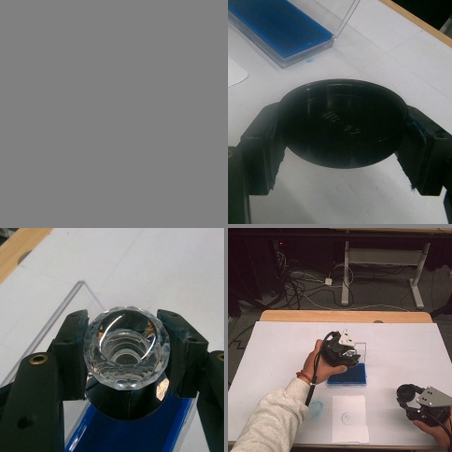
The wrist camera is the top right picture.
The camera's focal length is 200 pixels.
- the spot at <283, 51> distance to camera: 8.3 inches
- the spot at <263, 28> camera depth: 8.9 inches
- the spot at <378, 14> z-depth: 15.1 inches
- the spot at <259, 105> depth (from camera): 7.0 inches
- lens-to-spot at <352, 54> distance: 10.9 inches
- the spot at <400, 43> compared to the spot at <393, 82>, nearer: The spot at <393, 82>
